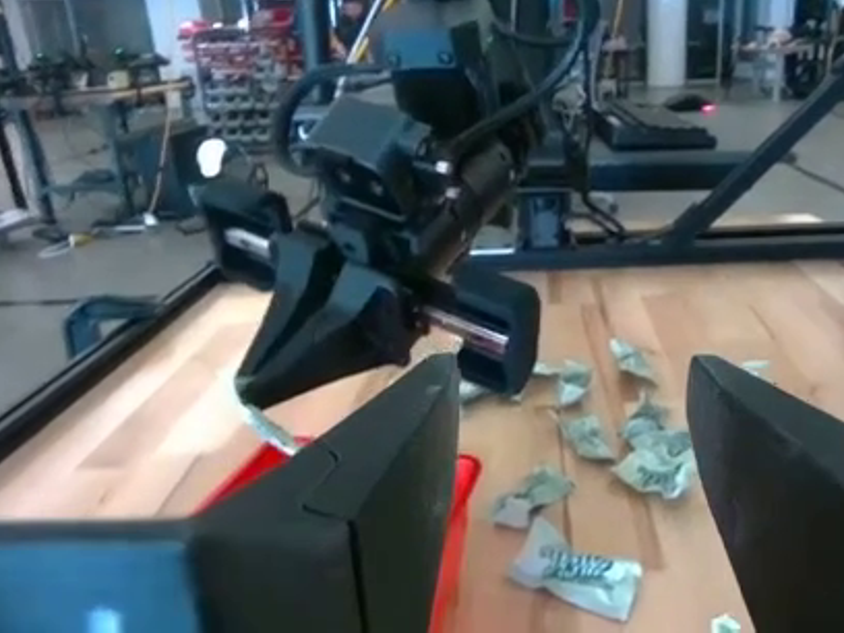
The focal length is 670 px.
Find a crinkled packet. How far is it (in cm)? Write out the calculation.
Pixel: (588, 580)
Edges: (525, 548), (634, 598)
Span in the image = √((634 - 525)² + (598 - 548)²) = 120 px
Real span ≈ 5.5 cm
Distance from the camera = focal length × real span / span in the image = 670 × 5.5 / 120 = 30.7 cm
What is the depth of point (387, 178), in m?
0.279
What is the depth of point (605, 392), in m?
0.465
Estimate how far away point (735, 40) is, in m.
3.541
